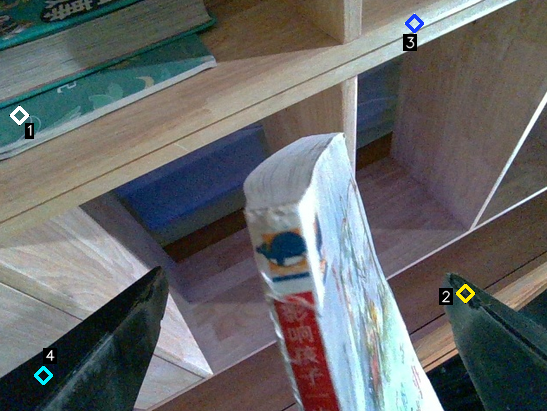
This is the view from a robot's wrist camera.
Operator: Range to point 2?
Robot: 91 millimeters
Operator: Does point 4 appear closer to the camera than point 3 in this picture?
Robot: yes
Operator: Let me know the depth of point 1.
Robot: 282 millimeters
